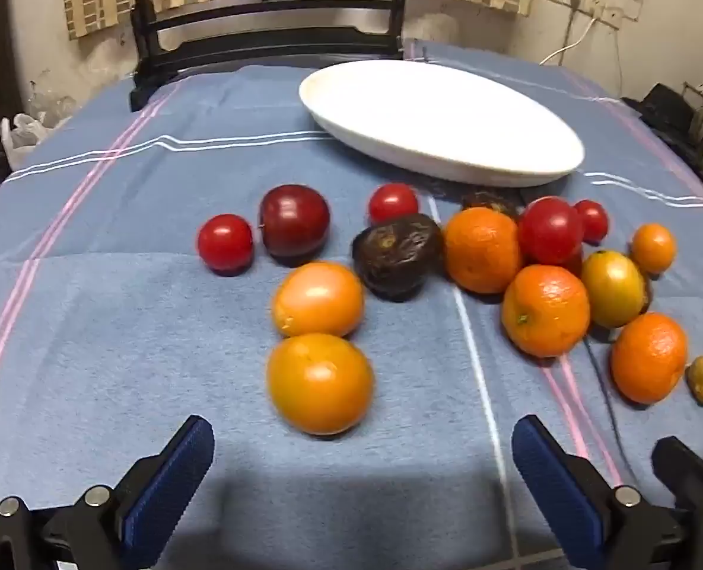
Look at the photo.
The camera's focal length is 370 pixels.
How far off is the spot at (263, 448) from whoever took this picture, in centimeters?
12.9 centimeters.
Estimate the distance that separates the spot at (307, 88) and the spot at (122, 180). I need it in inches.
6.9 inches.
